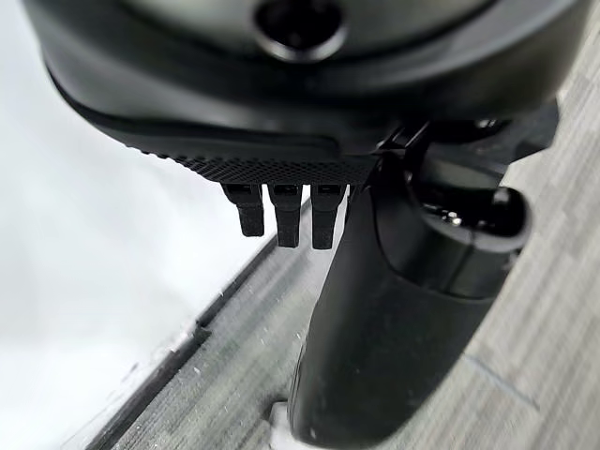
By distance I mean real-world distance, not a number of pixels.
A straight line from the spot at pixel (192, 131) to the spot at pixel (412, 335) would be 69 mm long.
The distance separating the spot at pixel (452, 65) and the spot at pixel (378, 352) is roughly 65 mm.
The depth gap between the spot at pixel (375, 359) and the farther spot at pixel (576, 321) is 874 mm.
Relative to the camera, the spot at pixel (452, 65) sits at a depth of 46 mm.
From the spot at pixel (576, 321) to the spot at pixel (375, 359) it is 1258 mm.
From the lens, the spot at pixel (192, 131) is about 64 mm away.
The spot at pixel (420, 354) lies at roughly 70 mm from the camera.
